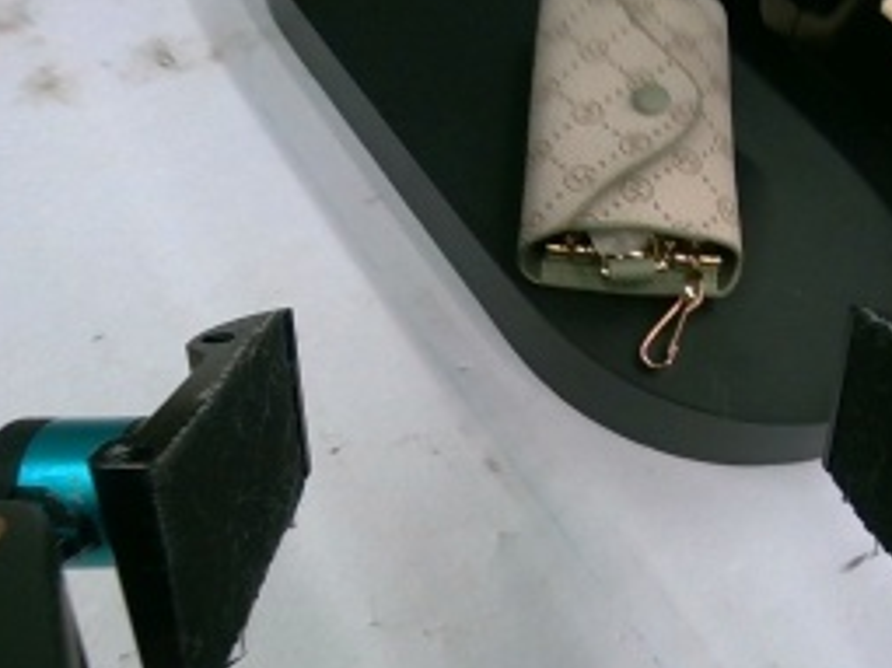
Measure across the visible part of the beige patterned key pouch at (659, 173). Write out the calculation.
Actual size ≈ 5.7 cm
Opposite edges: (526, 173), (732, 173)
Apparent size = 732 - 526 = 206 px
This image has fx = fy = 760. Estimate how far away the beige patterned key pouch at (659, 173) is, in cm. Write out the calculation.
Distance = focal length * actual size / apparent size = 760 * 5.7 / 206 = 21.0 cm
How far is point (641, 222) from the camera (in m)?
0.198
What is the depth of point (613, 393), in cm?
18.5
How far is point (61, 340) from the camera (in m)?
0.208
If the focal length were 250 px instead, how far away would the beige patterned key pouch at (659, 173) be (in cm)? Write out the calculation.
Distance = focal length * actual size / apparent size = 250 * 5.7 / 206 = 6.9 cm
